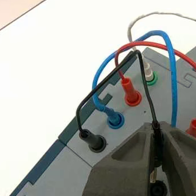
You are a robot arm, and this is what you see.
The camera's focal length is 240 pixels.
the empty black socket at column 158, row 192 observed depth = 16 cm
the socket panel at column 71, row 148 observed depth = 20 cm
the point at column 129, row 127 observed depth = 19 cm
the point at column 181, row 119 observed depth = 18 cm
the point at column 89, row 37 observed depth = 35 cm
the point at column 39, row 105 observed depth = 33 cm
